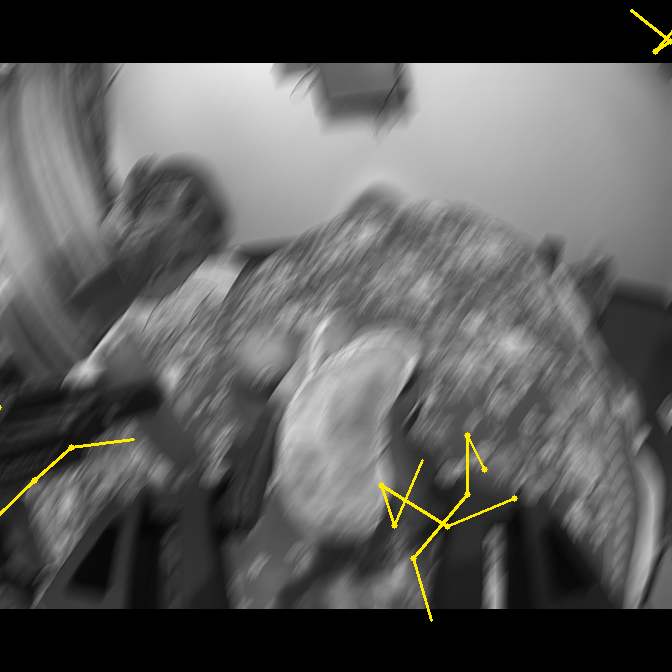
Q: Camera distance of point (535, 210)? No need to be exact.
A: 1099 millimetres
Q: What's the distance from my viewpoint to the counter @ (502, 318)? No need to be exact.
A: 333 millimetres
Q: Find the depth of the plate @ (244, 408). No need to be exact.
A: 265 millimetres
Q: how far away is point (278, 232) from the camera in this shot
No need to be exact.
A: 1572 millimetres
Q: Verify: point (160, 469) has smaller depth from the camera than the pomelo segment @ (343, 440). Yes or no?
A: No
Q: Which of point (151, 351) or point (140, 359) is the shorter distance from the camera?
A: Point (140, 359)
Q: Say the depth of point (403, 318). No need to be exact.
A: 383 millimetres
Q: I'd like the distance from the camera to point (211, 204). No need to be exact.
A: 1429 millimetres
